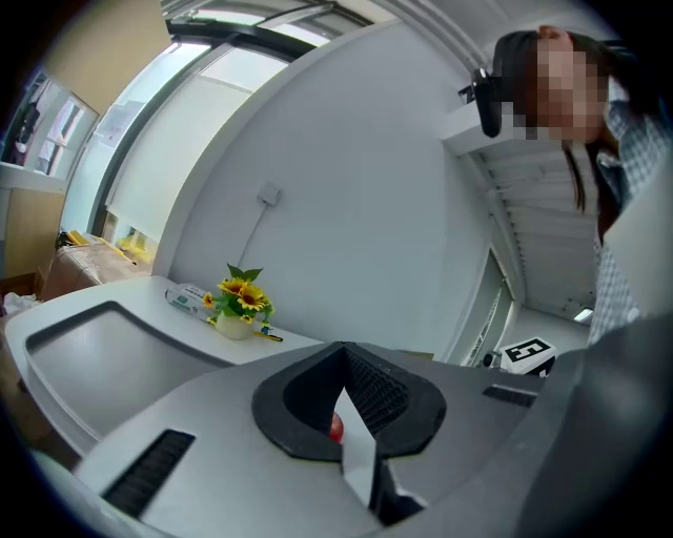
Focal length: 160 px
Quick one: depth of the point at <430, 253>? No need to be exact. ~101 cm
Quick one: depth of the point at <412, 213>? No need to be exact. ~90 cm
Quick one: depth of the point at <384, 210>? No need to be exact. ~82 cm
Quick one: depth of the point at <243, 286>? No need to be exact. ~41 cm
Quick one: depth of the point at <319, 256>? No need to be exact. ~73 cm
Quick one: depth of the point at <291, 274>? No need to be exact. ~70 cm
